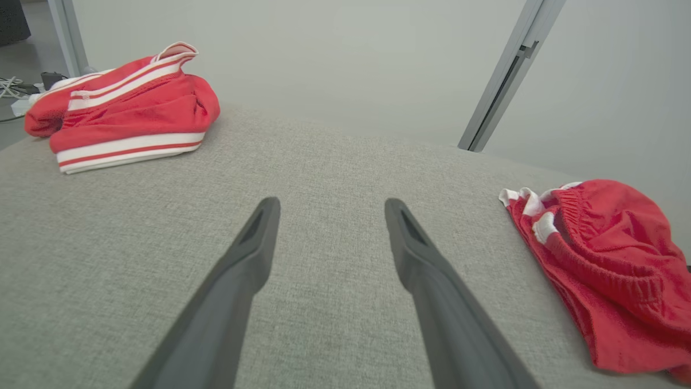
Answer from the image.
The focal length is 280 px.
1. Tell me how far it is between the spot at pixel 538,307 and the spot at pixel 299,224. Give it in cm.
It comes to 17.7 cm.
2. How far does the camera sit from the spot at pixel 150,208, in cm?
20.0 cm, roughly.
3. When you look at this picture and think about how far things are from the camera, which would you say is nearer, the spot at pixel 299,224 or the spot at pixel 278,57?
Going with the spot at pixel 299,224.
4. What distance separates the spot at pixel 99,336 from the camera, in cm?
I'd say 13.4 cm.
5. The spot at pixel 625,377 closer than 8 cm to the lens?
No.
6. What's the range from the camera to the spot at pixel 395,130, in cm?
Looks like 69.9 cm.
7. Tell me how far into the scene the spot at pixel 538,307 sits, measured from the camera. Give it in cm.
About 19.1 cm from the camera.
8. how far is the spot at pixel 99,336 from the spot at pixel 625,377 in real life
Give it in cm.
Straight line: 30.0 cm.
